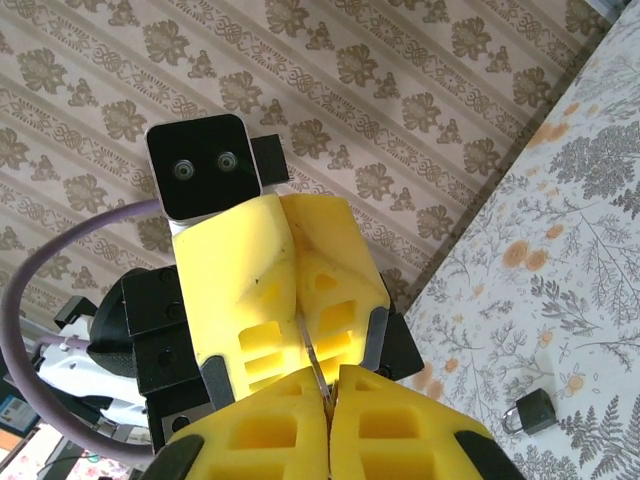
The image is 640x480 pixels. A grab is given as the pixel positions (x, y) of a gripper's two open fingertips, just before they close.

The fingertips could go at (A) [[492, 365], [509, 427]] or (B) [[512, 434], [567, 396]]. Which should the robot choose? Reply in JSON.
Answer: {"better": "B", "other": "misses"}

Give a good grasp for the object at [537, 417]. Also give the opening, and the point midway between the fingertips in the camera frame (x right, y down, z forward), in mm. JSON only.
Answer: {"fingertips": [[516, 424], [562, 399]], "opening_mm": 50, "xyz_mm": [193, 155, 346]}

